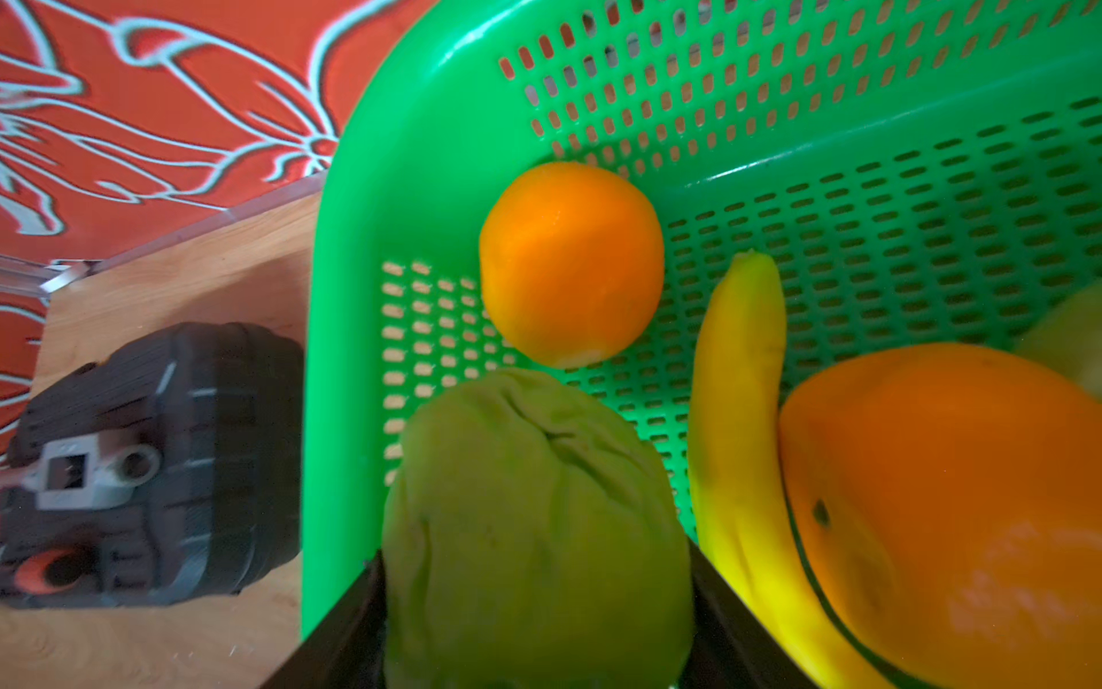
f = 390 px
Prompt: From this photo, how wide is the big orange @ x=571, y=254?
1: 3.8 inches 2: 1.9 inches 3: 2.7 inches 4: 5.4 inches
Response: 3

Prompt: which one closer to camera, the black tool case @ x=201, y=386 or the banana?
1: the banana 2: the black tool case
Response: 1

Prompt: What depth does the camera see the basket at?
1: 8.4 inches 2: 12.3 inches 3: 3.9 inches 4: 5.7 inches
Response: 4

